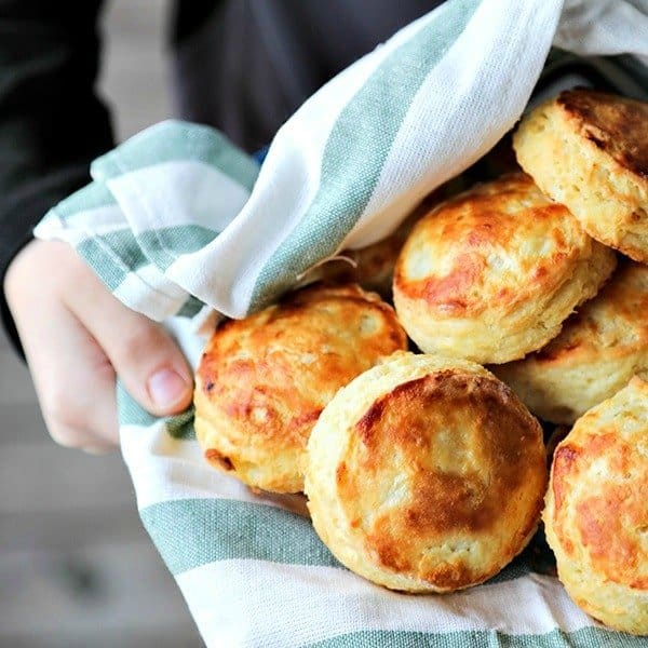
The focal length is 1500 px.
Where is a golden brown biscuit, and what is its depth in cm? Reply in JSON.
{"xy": [426, 474], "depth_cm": 40.1}
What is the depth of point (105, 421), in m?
0.502
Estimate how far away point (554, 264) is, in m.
0.422
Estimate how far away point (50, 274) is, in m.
0.497
